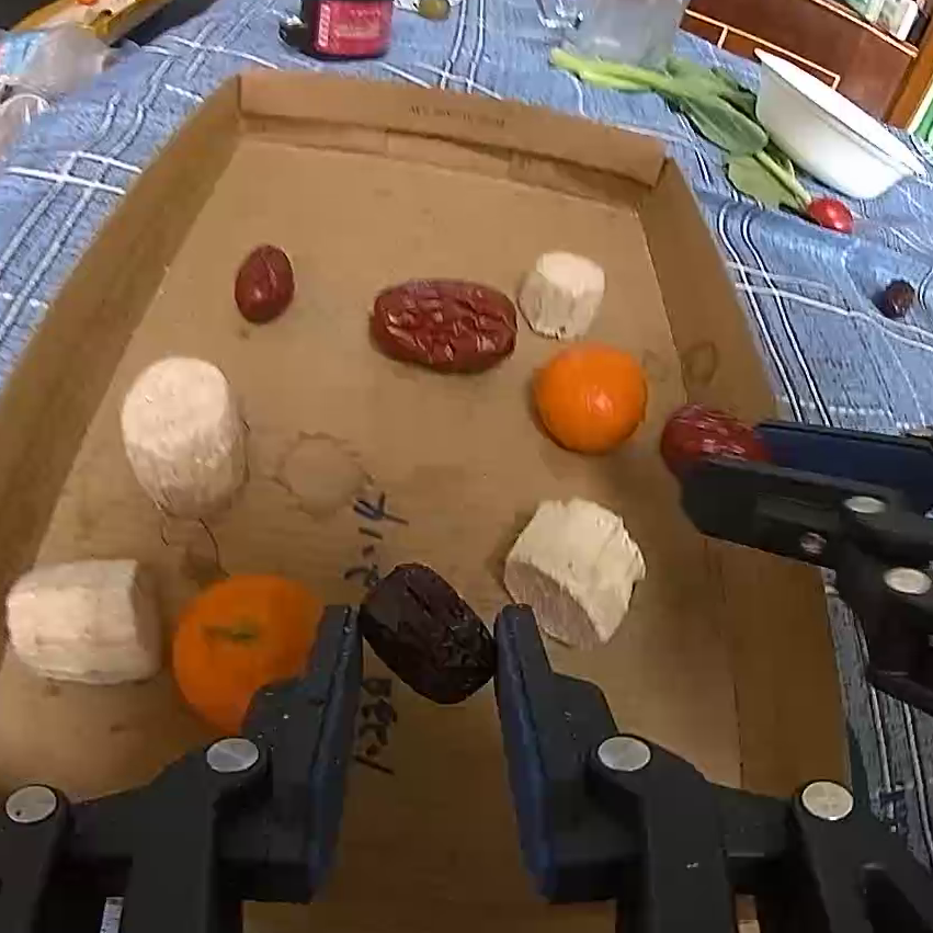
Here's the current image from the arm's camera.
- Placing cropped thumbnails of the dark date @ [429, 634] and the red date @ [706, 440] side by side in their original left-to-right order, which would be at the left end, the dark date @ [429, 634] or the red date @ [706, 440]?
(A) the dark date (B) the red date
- (A)
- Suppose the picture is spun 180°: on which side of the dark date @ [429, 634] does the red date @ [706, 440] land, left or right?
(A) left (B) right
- (A)
